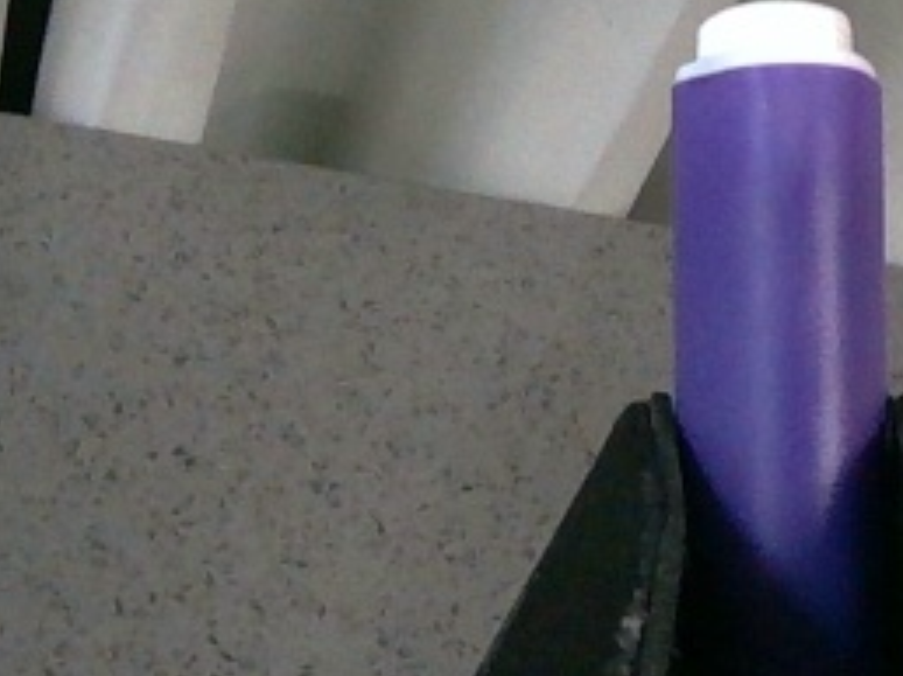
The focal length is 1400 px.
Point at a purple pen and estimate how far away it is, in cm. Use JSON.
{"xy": [775, 106], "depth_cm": 9.2}
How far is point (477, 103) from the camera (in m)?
0.42
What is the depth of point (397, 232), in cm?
39.0
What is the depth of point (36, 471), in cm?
28.6
